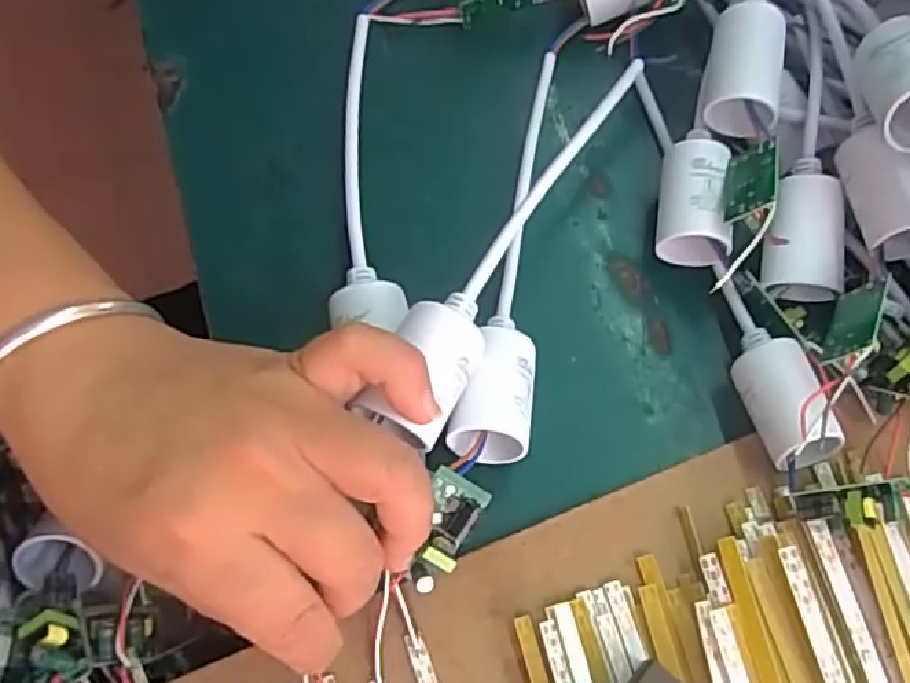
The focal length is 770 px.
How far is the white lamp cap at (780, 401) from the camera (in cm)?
28.0
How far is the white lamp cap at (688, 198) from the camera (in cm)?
30.3
